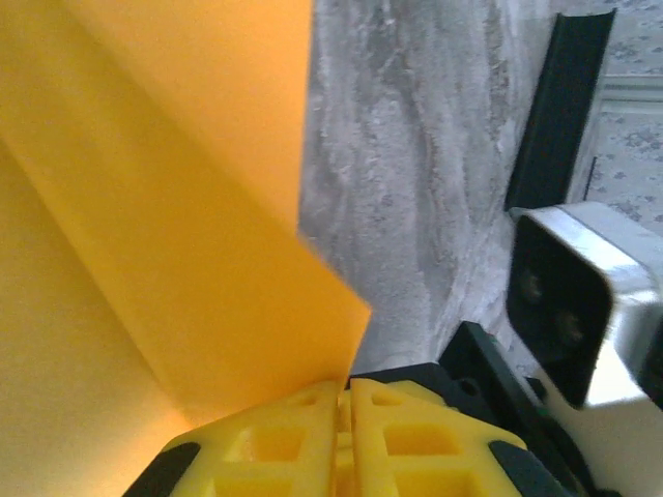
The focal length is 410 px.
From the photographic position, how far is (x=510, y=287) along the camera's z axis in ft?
0.42

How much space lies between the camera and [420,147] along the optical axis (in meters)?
0.18

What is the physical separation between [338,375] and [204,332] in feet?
0.11

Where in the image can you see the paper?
(155, 208)

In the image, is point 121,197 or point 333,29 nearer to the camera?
point 121,197

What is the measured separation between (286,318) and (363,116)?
0.261 ft

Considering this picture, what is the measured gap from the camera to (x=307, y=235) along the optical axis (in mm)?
128

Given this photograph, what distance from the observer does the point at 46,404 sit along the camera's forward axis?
0.244 feet

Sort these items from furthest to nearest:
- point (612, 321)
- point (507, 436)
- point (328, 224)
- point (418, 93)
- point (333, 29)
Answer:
point (418, 93) > point (328, 224) > point (333, 29) > point (612, 321) > point (507, 436)

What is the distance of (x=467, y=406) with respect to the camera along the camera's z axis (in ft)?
0.42

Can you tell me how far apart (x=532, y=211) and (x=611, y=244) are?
0.86 inches

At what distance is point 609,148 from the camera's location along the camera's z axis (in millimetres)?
631

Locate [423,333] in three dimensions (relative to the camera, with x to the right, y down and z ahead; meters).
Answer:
(0.053, 0.052, 0.249)

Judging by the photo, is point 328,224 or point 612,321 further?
point 328,224

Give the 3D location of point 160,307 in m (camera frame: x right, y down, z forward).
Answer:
(-0.037, 0.012, 0.085)

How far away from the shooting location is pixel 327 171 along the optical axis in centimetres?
12.9

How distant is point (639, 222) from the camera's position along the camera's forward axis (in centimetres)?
59.8

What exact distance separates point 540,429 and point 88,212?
0.13 meters
